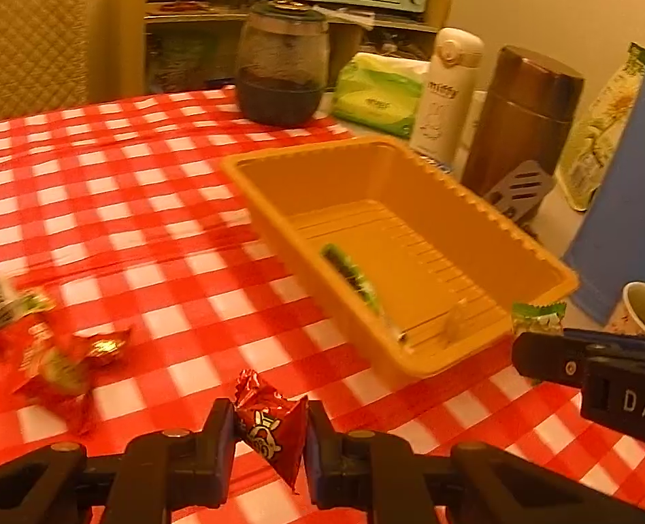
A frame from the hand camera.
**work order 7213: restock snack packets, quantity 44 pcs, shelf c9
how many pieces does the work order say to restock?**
it says to restock 44 pcs.

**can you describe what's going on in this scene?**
a black gripper is holding a small red wrapped candy above a table with a red and white checked cloth. an orange-yellow plastic basket with a green-wrapped item inside sits in the middle, and more wrapped candies lie to the left. bottles, a jar and a green packet are in the background.

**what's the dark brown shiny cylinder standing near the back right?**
it looks like a metallic brown thermos or insulated bottle.

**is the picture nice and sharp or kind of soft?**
it's a bit soft and grainy, especially toward the background.

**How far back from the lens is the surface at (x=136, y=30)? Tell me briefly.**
Somewhere near 104.3 cm.

